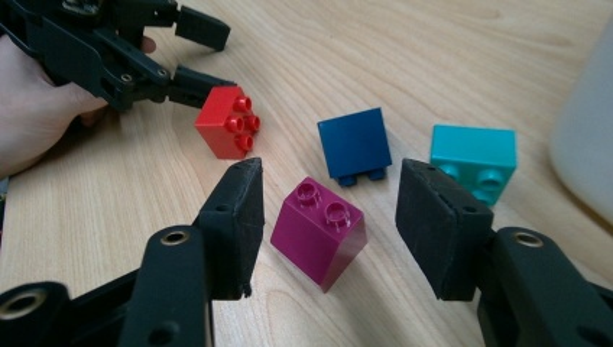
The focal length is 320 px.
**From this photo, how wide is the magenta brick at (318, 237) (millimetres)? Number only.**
38

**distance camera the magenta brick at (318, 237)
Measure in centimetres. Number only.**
12.6

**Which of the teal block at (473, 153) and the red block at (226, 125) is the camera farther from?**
red block

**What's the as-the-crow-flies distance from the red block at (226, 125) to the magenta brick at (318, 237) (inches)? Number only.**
3.3

